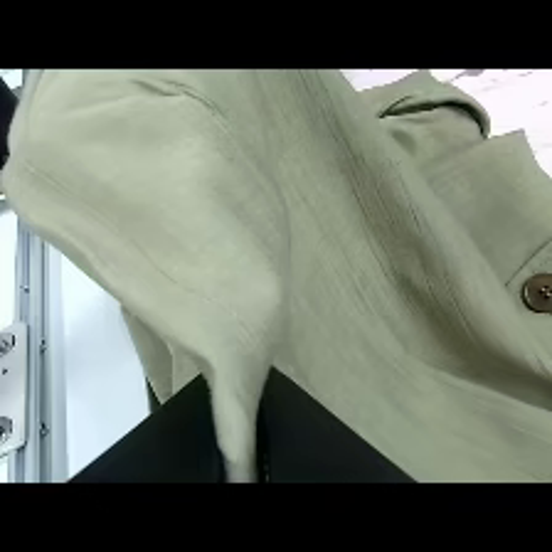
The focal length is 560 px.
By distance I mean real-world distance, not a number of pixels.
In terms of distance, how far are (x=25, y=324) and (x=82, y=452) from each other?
133 millimetres

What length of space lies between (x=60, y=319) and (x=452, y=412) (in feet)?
0.98

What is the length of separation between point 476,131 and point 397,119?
0.175 ft

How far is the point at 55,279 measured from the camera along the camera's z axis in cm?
47.9

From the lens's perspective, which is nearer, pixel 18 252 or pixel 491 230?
pixel 491 230

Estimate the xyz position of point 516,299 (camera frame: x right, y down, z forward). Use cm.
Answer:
(16.3, -0.4, 33.3)

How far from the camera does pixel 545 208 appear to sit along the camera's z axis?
0.34 metres

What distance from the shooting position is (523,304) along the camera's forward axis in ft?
1.08

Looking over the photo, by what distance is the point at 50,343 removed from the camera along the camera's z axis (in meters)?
0.44

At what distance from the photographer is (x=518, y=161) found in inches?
14.12

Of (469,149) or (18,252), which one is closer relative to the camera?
(469,149)

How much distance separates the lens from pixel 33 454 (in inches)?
15.29

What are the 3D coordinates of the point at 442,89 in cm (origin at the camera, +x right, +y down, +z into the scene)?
(14.7, -15.7, 41.1)

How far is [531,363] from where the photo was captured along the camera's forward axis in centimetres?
29.7

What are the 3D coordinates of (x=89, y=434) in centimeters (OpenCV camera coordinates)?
(-10.1, 8.7, 38.2)

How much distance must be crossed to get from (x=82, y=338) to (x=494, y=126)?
343mm

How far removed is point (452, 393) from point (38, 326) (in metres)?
0.31

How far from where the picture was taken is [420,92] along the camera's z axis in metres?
0.42

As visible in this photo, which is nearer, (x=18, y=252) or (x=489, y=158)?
(x=489, y=158)

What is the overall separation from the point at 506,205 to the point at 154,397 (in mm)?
259

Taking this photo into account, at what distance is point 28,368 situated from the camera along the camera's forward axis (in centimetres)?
43.0
